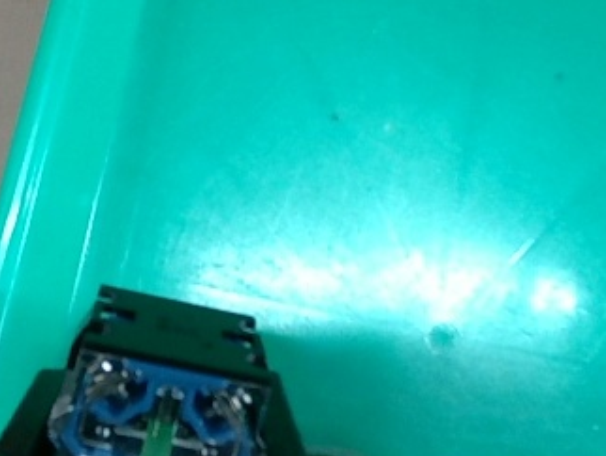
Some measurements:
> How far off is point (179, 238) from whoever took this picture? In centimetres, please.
21.5 cm or so.
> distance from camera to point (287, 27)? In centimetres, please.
The depth is 22.3 cm.
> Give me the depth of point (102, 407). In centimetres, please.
That's 12.1 cm.
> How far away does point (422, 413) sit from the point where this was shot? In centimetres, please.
I'd say 20.8 cm.
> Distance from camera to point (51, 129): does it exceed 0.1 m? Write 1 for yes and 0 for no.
1
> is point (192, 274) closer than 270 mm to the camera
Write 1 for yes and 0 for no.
1
